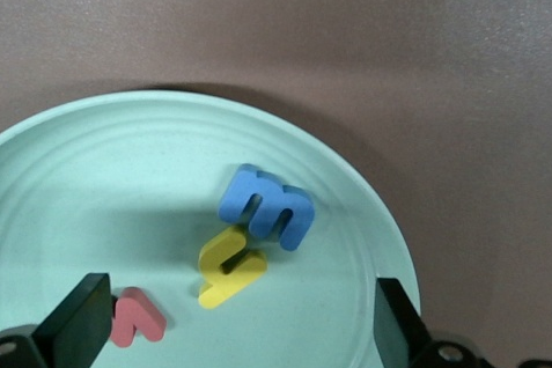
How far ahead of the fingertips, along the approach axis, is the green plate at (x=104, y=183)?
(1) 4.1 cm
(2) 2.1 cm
2

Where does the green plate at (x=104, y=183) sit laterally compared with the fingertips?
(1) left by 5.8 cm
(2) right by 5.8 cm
1

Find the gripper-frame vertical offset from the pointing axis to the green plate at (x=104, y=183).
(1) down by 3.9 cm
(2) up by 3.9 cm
2

